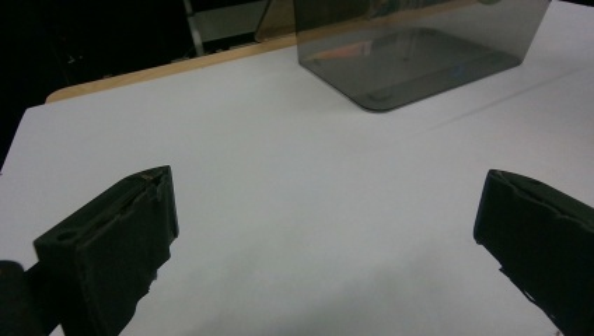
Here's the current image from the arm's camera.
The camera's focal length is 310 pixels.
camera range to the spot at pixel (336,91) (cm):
32
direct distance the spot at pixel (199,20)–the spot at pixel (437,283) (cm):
171
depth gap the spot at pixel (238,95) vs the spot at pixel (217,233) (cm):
14
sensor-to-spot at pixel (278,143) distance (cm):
26
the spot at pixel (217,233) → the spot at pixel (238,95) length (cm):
18
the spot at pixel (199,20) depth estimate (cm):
155
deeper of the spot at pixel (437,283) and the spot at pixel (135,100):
spot at pixel (135,100)
